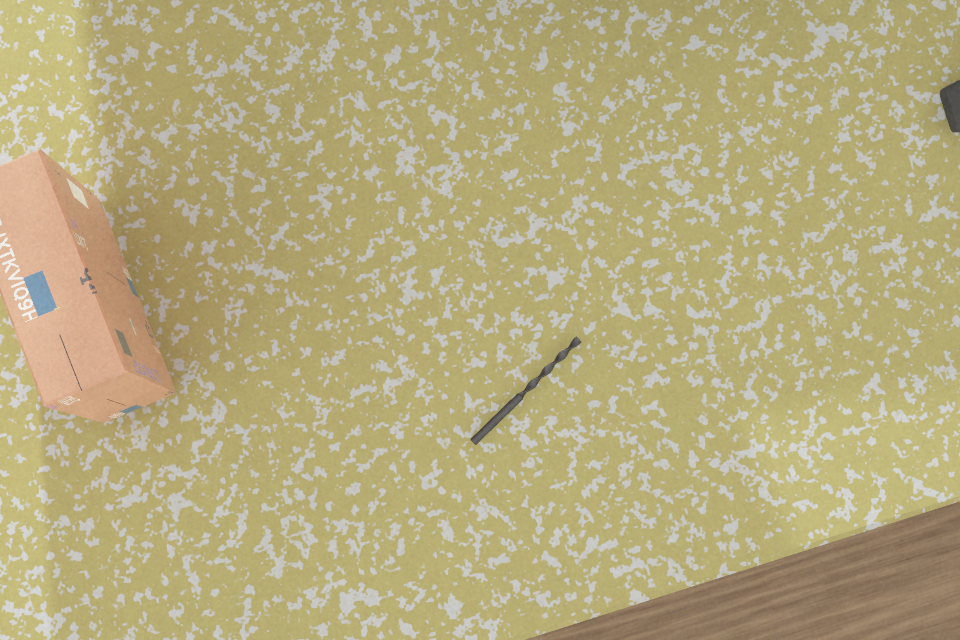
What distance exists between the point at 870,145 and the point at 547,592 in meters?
0.203

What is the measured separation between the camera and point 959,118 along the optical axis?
59.3cm

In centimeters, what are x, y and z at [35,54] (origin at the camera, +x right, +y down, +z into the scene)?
(-16.6, -9.9, 60.6)

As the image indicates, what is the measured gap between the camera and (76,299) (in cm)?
51.1

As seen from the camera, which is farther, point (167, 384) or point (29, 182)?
point (167, 384)

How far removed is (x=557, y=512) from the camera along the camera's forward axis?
58.4 centimetres

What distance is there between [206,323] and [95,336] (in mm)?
86

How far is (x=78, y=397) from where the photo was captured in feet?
1.696

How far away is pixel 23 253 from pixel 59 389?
0.148ft

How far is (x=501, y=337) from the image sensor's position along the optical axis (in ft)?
1.944

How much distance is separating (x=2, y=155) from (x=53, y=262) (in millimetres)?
107

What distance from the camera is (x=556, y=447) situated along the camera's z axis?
1.927 feet

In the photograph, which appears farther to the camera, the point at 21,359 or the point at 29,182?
the point at 21,359

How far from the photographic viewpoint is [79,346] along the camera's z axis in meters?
0.509

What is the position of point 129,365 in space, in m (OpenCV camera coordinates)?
(-0.111, 0.014, 0.516)

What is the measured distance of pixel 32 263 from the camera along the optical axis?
51.2cm
